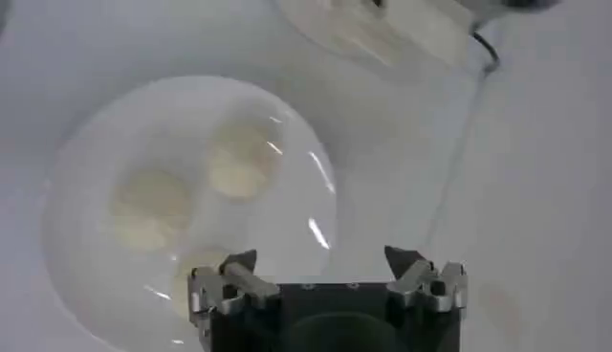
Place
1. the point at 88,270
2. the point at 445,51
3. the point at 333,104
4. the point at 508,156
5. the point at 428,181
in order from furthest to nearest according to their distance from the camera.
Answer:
1. the point at 428,181
2. the point at 508,156
3. the point at 333,104
4. the point at 88,270
5. the point at 445,51

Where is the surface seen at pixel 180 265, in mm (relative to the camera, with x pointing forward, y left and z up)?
(350, 144, -95)

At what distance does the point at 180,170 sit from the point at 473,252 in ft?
1.386

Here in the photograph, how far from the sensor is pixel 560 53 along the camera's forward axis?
0.448 meters

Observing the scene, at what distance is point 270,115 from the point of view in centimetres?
35.5

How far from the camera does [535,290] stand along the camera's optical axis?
385 mm

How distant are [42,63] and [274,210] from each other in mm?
270

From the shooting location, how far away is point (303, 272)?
413 mm

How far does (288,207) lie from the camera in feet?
1.302

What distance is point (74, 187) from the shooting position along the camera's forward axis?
0.941 ft

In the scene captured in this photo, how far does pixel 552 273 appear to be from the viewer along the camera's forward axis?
1.236ft

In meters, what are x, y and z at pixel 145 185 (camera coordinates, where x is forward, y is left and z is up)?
(0.323, 0.169, -0.005)

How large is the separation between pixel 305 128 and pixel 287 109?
0.031 m

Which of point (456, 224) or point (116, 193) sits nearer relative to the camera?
point (116, 193)

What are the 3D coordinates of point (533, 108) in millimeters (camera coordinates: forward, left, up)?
(454, -332, 106)

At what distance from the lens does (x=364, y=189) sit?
18.05 inches

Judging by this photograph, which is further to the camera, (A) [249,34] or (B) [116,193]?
(A) [249,34]

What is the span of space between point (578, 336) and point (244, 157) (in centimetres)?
42.4

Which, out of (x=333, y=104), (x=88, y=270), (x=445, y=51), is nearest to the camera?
(x=445, y=51)

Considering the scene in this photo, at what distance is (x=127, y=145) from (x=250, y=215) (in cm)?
15.2

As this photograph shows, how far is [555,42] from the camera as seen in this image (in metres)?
0.463

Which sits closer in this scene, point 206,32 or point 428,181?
point 206,32

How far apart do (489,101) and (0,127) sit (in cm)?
62.8
